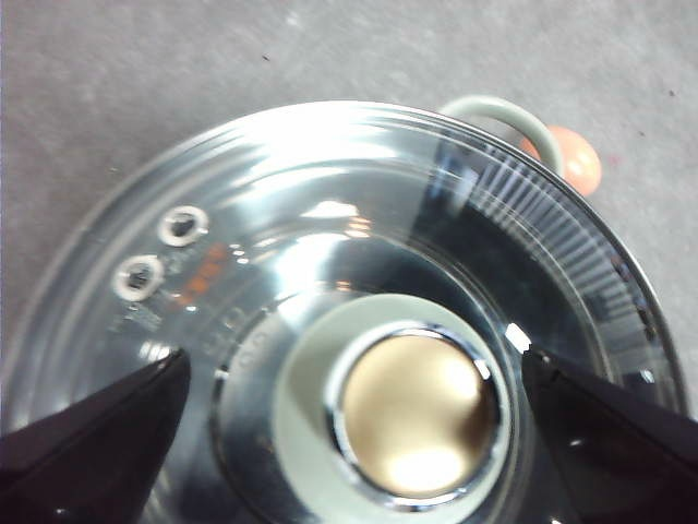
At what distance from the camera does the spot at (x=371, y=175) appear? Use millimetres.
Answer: 225 millimetres
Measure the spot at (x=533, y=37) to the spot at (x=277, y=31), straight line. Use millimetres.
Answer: 210 millimetres
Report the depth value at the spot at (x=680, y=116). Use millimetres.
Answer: 411 millimetres
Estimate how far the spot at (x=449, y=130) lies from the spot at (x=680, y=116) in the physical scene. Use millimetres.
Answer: 308 millimetres
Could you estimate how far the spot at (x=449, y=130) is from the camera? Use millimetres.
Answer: 213 millimetres
